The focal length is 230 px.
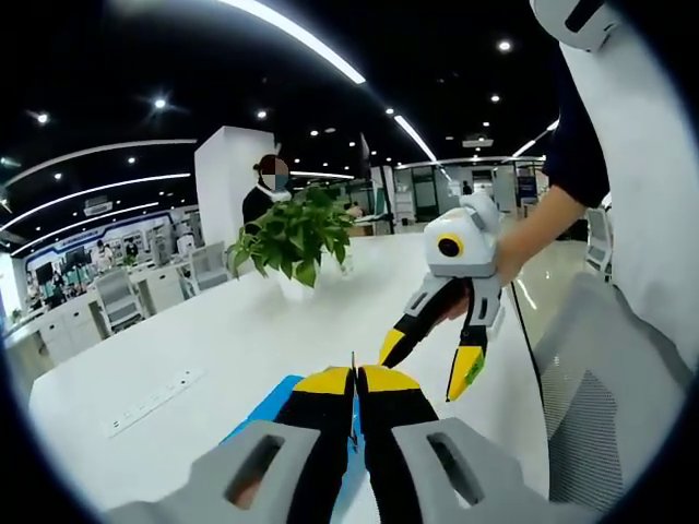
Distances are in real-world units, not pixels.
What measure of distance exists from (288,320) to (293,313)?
0.037 m

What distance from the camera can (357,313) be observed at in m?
0.567

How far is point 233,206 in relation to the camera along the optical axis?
285.6 cm

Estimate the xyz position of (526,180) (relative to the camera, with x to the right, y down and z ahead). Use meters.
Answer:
(4.568, -2.167, 4.543)

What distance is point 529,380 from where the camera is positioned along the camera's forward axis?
0.235m

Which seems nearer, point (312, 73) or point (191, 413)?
point (191, 413)

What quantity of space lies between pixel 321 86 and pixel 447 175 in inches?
155.83

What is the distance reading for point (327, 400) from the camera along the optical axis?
75 mm

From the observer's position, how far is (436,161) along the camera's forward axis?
5.355 m

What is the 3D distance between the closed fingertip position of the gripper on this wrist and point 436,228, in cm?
15.8

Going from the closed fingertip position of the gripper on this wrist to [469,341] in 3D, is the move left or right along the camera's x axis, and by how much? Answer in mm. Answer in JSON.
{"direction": "right", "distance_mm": 95}

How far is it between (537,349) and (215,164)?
3817mm

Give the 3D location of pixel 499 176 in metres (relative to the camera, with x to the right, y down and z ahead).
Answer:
(3.822, -2.268, 4.873)

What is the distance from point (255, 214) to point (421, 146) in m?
5.002

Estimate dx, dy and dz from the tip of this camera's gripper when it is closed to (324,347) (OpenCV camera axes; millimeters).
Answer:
(-62, 112, 323)

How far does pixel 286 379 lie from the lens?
27.8 cm

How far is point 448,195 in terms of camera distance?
17.516 ft

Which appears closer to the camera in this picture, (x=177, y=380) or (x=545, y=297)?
(x=177, y=380)

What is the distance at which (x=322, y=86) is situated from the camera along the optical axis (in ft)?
8.381

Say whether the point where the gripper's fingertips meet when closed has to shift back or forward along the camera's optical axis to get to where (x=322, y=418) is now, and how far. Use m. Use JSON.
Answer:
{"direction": "back", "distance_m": 0.053}

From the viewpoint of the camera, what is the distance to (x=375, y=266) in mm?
964

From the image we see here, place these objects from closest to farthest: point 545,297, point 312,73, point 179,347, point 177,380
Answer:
point 177,380 → point 179,347 → point 545,297 → point 312,73

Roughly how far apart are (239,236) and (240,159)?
2.967 meters

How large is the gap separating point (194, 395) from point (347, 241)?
588 mm

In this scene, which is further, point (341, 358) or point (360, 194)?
point (360, 194)

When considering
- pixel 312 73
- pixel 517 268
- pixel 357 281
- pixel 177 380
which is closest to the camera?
pixel 517 268

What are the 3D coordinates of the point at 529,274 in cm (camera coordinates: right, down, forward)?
(253.5, 17.3, 263.5)
